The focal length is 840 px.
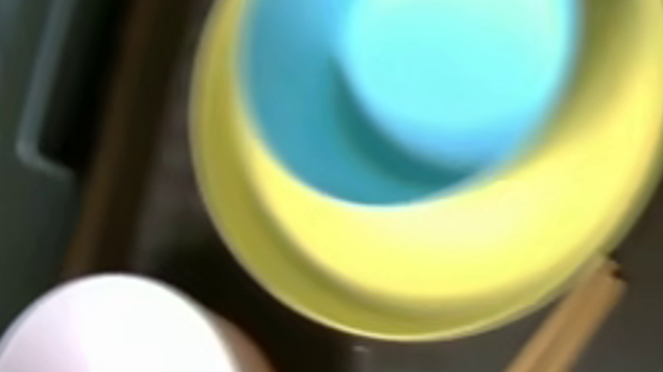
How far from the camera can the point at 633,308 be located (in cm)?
27.2

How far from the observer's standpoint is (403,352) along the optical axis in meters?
0.309

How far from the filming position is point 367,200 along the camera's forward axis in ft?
0.934

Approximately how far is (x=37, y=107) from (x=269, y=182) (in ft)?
0.332

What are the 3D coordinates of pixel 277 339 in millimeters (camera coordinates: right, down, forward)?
(-20, 61, 334)

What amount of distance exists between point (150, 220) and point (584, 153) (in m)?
0.187

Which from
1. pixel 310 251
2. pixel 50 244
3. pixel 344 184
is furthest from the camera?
pixel 50 244

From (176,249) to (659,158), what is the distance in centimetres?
20.0

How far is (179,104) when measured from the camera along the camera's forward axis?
0.379 metres

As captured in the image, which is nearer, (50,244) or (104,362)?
(104,362)

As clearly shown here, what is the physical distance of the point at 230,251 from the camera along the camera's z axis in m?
0.352

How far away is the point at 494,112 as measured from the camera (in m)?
0.307

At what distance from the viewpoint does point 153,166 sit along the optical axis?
37.8 centimetres

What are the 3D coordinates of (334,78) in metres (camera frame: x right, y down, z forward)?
(0.003, -0.041, 0.335)

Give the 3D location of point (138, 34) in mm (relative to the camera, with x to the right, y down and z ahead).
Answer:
(-81, -65, 395)

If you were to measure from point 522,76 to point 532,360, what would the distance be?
0.103 metres

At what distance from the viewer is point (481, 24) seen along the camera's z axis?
0.317m

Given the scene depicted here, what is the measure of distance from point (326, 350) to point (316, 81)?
0.102 meters

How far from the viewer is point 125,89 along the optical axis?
1.287 ft

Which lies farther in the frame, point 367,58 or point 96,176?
point 96,176

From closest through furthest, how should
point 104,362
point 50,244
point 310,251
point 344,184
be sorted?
point 344,184 → point 310,251 → point 104,362 → point 50,244

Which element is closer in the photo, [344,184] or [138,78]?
[344,184]
